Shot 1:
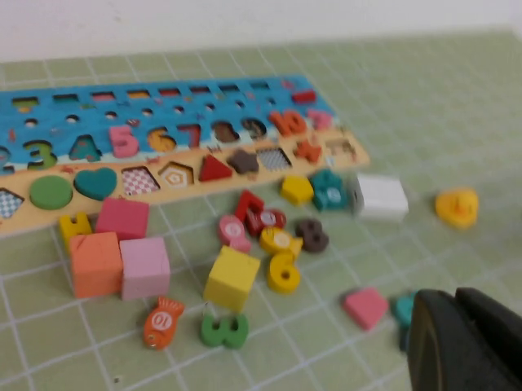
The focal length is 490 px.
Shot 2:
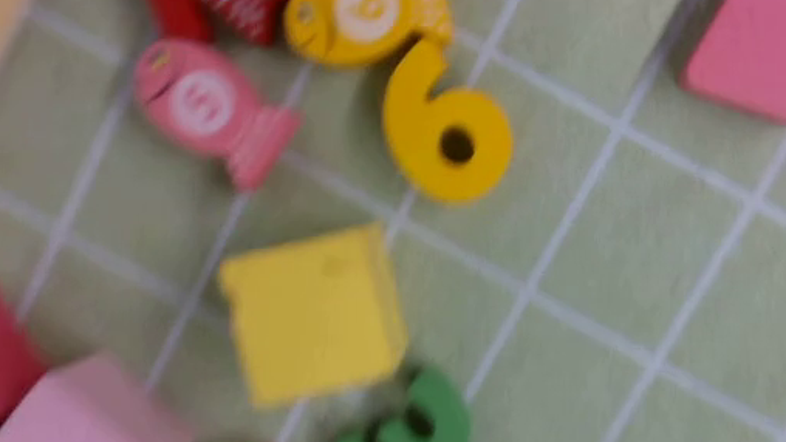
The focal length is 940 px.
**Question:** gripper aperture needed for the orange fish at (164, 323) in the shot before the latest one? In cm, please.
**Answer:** 2.3

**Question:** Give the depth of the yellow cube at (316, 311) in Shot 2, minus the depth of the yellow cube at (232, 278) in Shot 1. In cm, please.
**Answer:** -17.3

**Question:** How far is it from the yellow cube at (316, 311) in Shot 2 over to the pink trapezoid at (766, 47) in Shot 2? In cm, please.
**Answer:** 12.4

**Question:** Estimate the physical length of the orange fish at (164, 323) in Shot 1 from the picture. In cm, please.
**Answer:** 4.0

